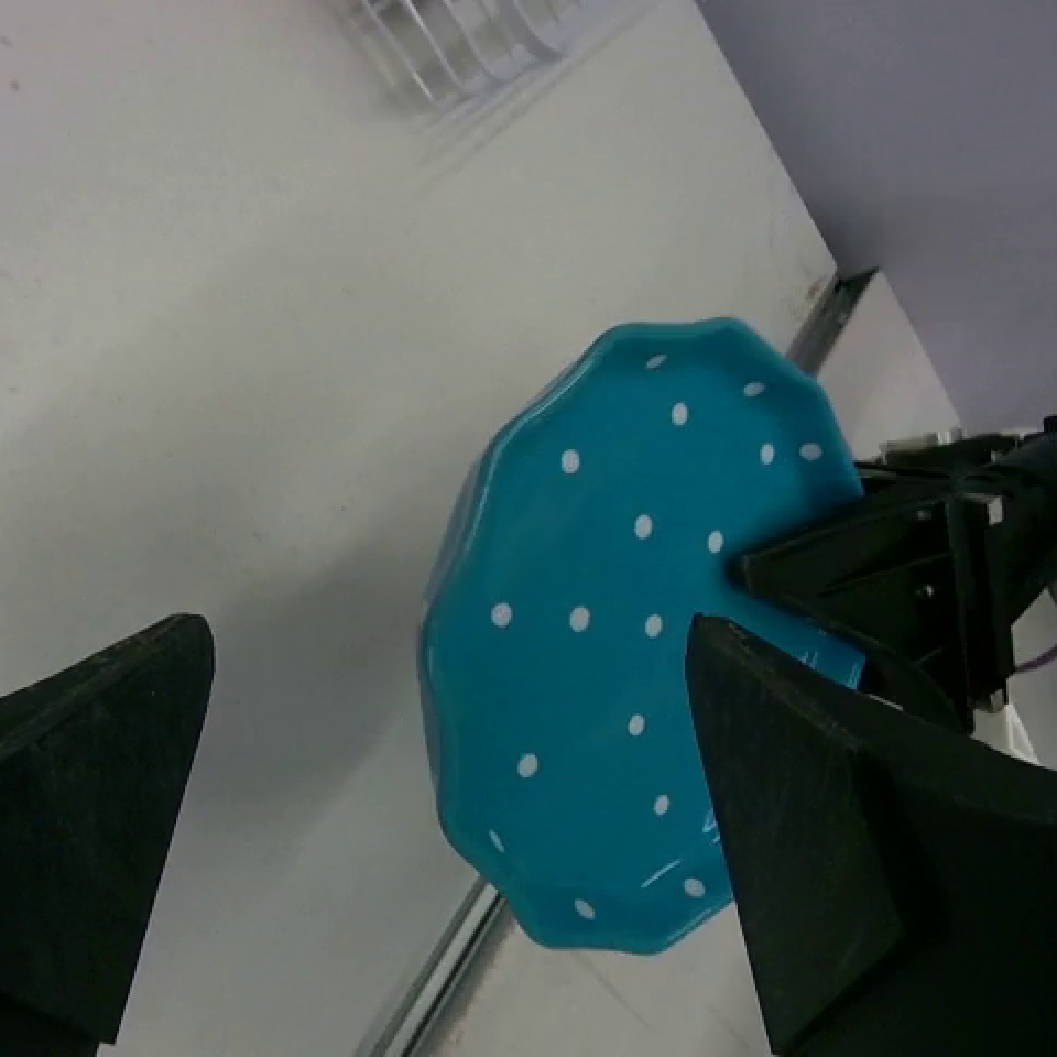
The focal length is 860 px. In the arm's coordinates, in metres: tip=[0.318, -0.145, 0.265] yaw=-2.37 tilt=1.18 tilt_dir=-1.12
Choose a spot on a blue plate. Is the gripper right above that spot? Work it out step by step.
Blue plate: pixel (681, 445)
Going straight down, the gripper lands at: (84, 677)
Error right in the image ≈ 0.123 m
Error up in the image ≈ 0.069 m
Image right, in the arm's axes = (cos(yaw), sin(yaw)) = (cos(-2.37), sin(-2.37)) = (-0.717, -0.697)
Image up, in the arm's axes = (-sin(yaw), cos(yaw)) = (0.697, -0.717)
Move = error right * image right + error up * image up = 0.123 * (-0.717, -0.697) + 0.069 * (0.697, -0.717) = (-0.040, -0.135) m
Goal = tip + move = (0.318, -0.145) + (-0.040, -0.135) = (0.278, -0.280) m
Length of the move = sqrt((-0.040)^2 + (-0.135)^2) = 0.141 m
Lined up (within 0.02 m)? 0.141 >= 0.02, so no
